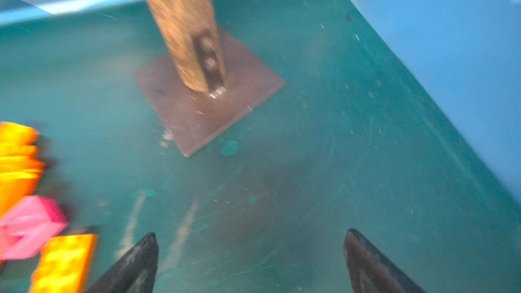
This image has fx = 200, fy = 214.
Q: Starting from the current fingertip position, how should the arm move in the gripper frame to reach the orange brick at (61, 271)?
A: Travel 141 mm to the left, 72 mm down and 29 mm forward.
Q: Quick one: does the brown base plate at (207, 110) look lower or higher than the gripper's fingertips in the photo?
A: The brown base plate at (207, 110) is higher in the photo.
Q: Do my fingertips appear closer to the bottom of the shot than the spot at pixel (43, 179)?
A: Yes.
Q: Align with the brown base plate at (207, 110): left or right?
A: I'd say left.
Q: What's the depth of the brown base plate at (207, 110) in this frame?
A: The camera is 227 mm from the brown base plate at (207, 110).
